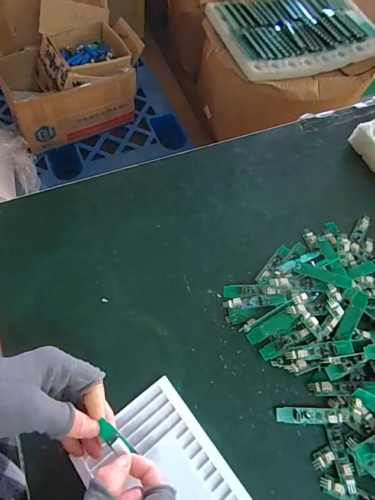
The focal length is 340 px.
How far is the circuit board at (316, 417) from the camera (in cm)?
32.9
